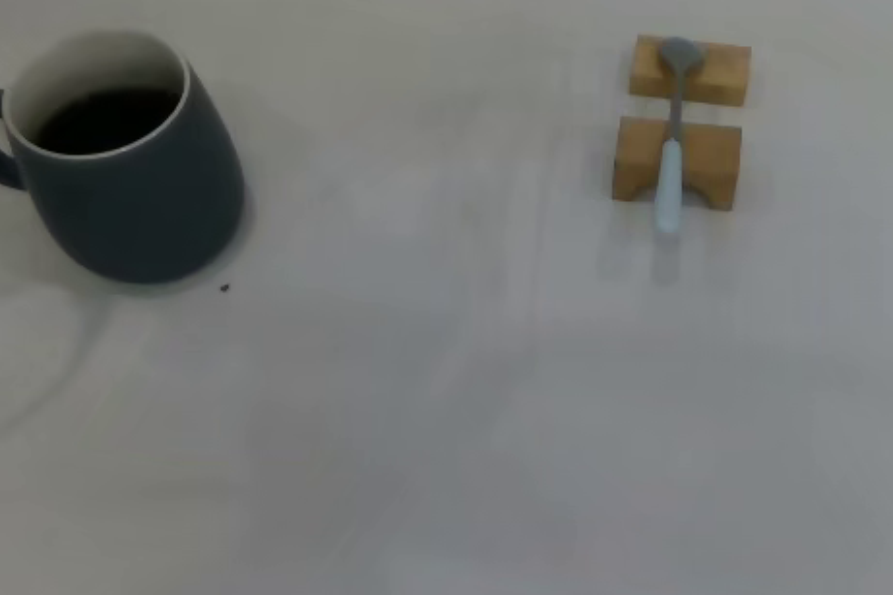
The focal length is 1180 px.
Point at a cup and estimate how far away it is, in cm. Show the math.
Pixel: (128, 187)
Edge pixels: (35, 208), (215, 109)
Apparent size = sqrt((215 - 35)^2 + (208 - 109)^2) = 205 px
Actual size: about 8.9 cm
Distance = focal length * actual size / apparent size = 1180 * 8.9 / 205 = 51.2 cm
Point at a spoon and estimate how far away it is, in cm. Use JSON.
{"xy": [669, 187], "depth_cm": 54.8}
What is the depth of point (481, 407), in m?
0.527
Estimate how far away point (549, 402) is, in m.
0.529
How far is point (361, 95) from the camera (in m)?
0.619
